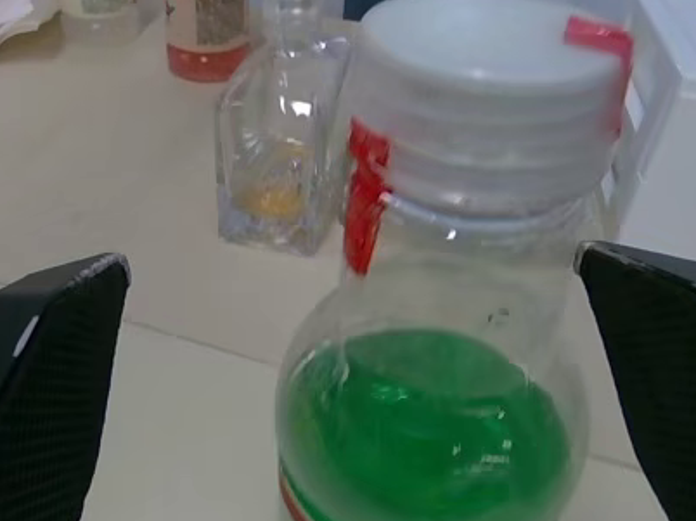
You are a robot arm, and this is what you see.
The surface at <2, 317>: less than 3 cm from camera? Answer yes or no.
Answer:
no
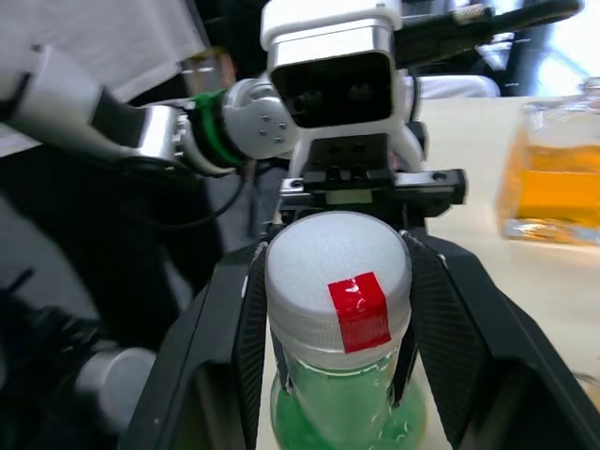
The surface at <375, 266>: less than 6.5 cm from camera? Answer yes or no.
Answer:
no
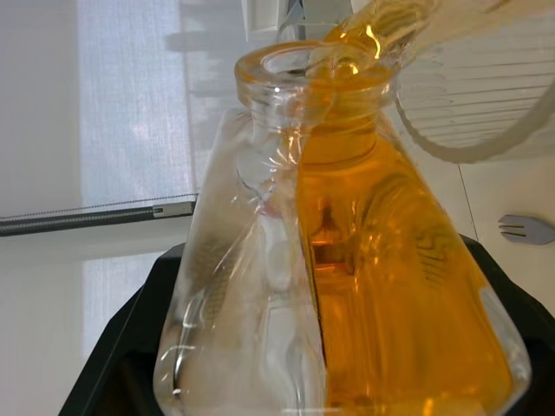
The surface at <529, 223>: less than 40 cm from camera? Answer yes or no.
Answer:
yes
